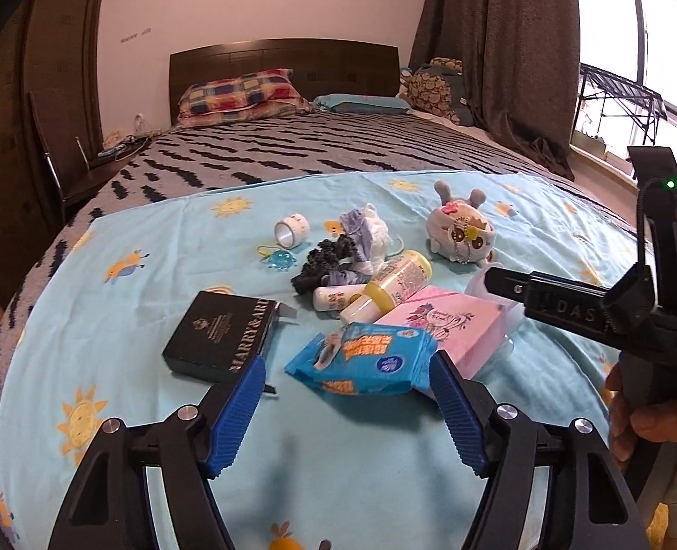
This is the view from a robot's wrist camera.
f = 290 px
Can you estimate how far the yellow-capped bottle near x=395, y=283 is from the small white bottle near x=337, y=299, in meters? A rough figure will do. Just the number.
0.05

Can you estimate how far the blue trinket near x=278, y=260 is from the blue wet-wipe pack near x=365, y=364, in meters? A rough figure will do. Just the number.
0.17

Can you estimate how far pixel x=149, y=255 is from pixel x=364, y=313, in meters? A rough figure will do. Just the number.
0.27

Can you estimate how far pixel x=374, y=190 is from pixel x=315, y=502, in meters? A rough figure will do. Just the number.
0.42

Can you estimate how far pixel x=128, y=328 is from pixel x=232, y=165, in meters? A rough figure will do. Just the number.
0.50

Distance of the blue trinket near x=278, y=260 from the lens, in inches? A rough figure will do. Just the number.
11

